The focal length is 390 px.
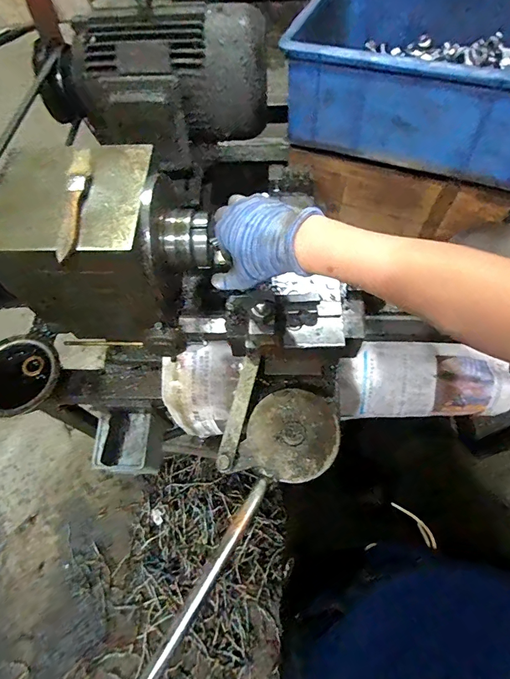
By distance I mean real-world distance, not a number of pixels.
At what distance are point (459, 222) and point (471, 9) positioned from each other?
325 millimetres

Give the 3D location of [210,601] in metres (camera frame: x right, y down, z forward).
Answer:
(-0.122, 0.718, 1.071)

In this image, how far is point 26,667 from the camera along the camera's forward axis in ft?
3.512

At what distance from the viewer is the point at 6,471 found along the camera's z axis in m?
1.334

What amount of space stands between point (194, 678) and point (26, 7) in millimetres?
1590

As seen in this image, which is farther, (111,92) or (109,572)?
(109,572)

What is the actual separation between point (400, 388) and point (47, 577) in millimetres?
1180

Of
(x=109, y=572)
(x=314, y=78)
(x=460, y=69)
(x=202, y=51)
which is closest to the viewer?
(x=460, y=69)

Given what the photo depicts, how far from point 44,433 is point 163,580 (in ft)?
2.091

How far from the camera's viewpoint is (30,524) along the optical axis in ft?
4.091

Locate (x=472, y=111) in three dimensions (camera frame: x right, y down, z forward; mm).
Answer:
(274, -288, 492)

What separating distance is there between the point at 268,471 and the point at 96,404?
0.377 meters

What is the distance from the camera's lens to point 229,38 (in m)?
0.581

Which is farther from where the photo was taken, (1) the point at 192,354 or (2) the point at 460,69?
(1) the point at 192,354

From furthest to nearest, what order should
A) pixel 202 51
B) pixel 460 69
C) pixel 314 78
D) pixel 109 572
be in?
pixel 109 572, pixel 202 51, pixel 314 78, pixel 460 69

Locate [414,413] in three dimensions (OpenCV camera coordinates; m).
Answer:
(0.249, 0.117, 0.611)

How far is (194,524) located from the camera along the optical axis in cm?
112.5

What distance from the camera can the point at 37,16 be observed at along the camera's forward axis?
764 millimetres

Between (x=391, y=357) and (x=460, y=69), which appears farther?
(x=391, y=357)

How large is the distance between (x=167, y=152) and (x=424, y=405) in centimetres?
57.4

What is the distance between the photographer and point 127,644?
42.94 inches

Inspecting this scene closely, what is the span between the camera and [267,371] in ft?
1.562

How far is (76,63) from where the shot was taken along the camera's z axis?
639 mm
